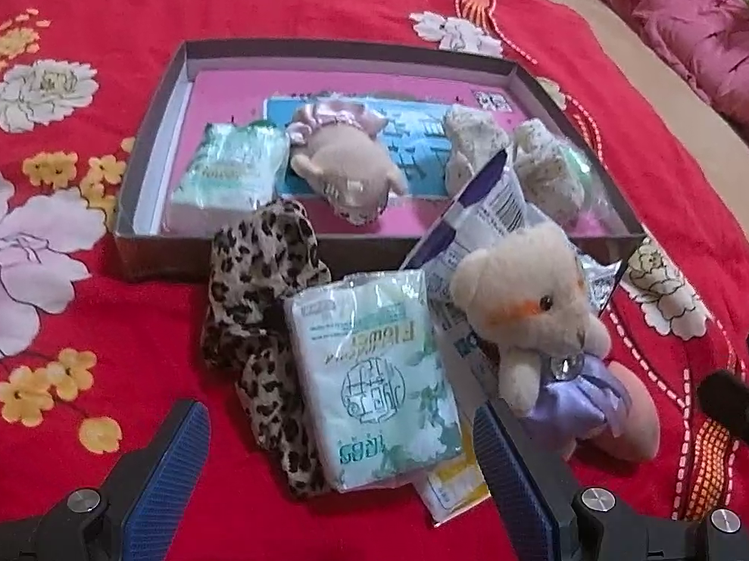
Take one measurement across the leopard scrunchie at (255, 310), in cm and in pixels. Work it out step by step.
True size ≈ 10.4 cm
Edges: (265, 450), (266, 203)
Size in pixels = √((266 − 265)² + (450 − 203)²) = 247 px
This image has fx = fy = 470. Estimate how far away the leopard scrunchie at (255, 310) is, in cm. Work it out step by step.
Depth = focal length × true size / size in pixels = 470 × 10.4 / 247 = 19.8 cm
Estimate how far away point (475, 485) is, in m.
0.183
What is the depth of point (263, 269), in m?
0.185
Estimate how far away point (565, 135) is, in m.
0.331
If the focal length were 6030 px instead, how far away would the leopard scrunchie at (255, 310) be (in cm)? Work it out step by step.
Depth = focal length × true size / size in pixels = 6030 × 10.4 / 247 = 253.9 cm
